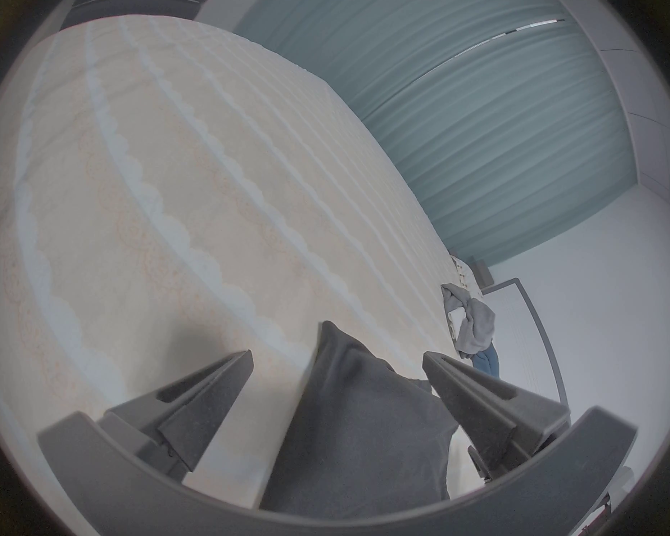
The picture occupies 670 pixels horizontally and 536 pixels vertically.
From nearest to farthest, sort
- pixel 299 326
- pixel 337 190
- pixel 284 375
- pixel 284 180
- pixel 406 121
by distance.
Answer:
pixel 284 375 < pixel 299 326 < pixel 284 180 < pixel 337 190 < pixel 406 121

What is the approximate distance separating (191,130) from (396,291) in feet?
1.016

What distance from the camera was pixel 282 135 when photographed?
21.4 centimetres

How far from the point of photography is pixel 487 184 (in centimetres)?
109.9

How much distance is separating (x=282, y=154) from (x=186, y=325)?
202mm

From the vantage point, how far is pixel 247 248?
12.3cm

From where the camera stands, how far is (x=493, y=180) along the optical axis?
41.98 inches

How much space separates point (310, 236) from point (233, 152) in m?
0.110

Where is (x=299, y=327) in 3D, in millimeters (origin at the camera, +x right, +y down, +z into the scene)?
(-26, 43, 129)

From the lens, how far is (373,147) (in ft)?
2.418

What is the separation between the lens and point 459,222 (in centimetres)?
136.2

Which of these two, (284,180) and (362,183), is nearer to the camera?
(284,180)

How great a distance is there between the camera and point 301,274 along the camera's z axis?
15.1 cm

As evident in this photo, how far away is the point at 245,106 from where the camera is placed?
179 millimetres

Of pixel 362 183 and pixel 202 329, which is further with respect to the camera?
pixel 362 183

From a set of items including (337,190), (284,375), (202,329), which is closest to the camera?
(202,329)

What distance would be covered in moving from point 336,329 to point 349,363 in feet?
0.093

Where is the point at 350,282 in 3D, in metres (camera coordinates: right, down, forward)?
(0.016, 0.015, 0.195)

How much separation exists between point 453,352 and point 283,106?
66.1 centimetres

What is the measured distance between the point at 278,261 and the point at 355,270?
0.098 metres

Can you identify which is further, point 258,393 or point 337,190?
point 337,190

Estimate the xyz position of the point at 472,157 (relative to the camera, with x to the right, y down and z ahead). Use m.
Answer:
(1.003, -0.807, 1.037)

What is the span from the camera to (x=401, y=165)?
1.268 meters
